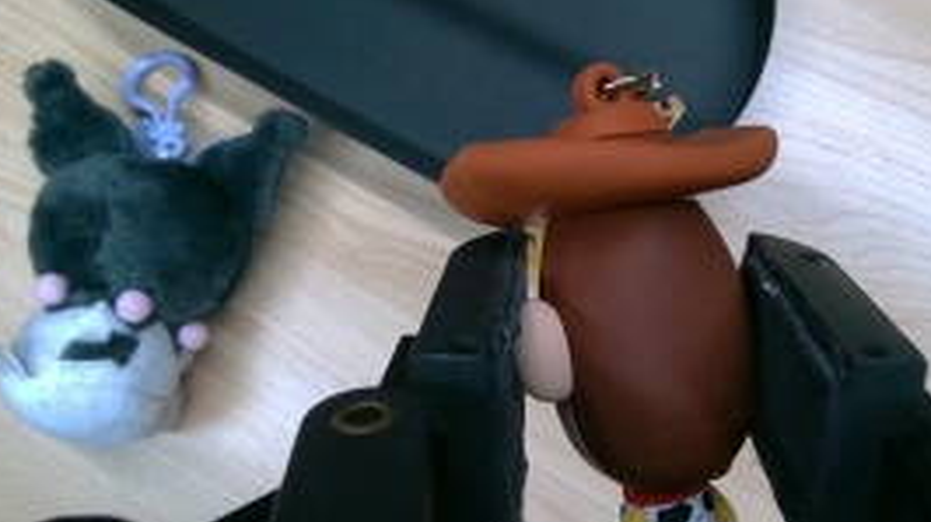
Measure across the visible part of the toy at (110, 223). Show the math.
True span: about 14.1 cm
Edge pixels: (22, 415), (187, 59)
Apparent span = sqrt((187 - 22)^2 + (415 - 59)^2) = 392 px
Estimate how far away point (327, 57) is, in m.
0.294
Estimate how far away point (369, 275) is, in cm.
29.0
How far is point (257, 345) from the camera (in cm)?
28.9
